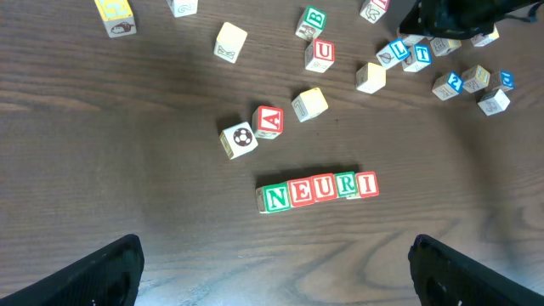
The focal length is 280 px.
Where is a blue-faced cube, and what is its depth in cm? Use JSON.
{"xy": [448, 84], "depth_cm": 43.5}
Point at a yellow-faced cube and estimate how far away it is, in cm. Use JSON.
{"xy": [371, 73], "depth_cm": 38.5}
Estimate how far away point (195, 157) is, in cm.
31.2
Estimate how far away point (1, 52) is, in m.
0.272
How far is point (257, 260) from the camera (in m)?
0.310
